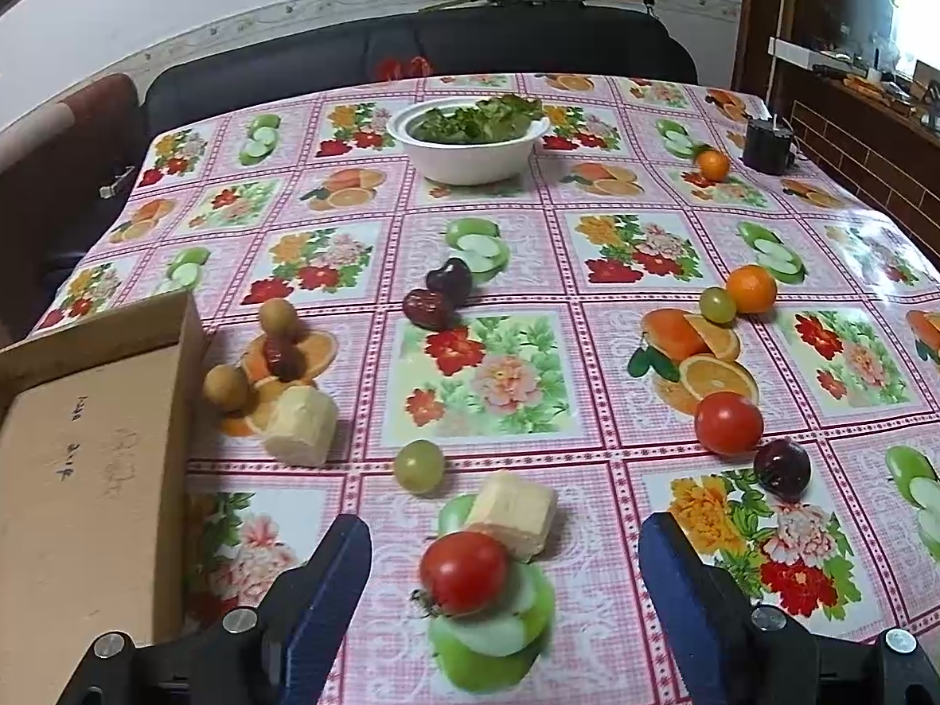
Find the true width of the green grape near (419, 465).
2.3 cm
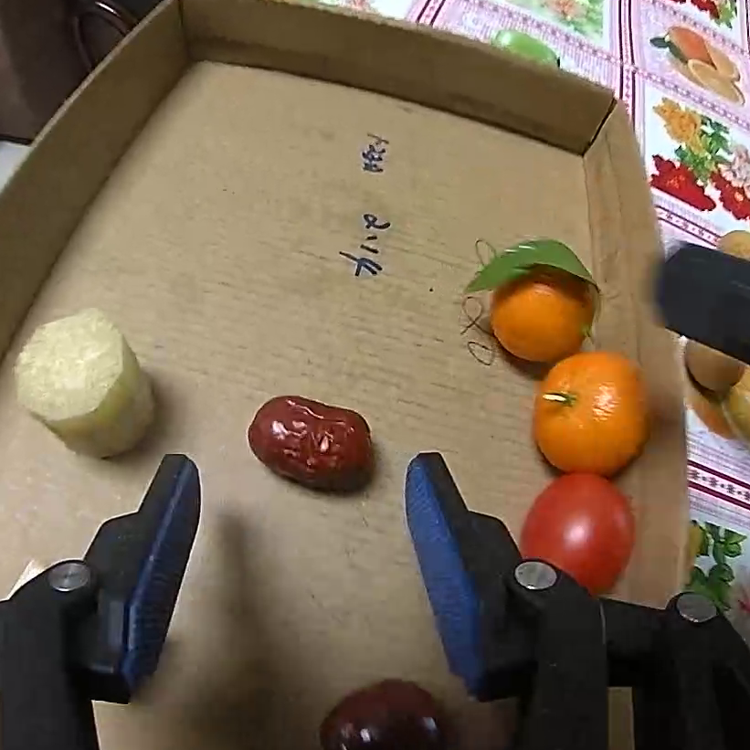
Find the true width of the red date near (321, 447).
2.1 cm
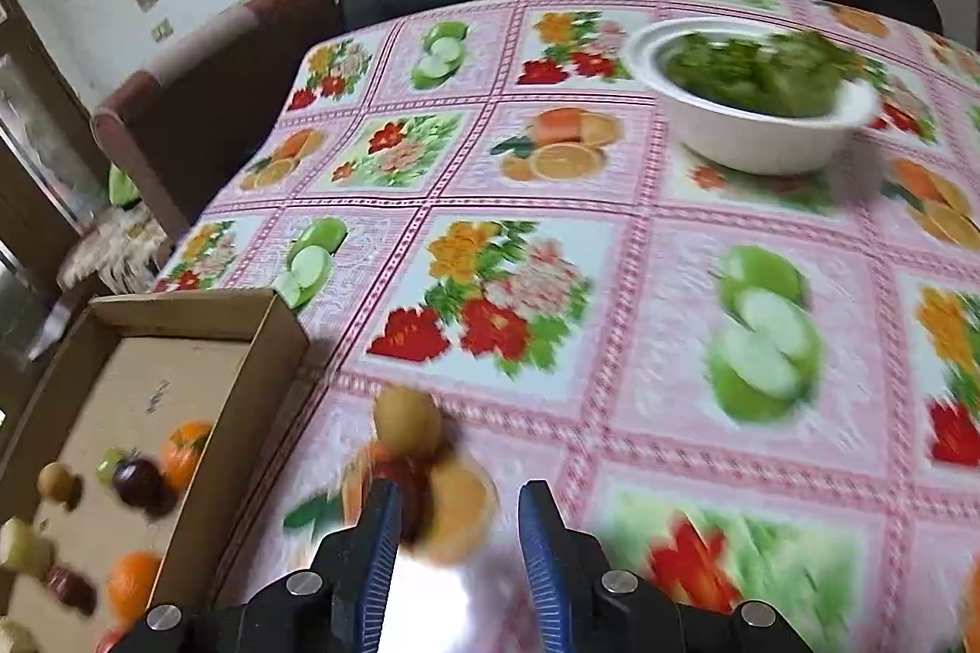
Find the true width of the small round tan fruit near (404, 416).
2.4 cm
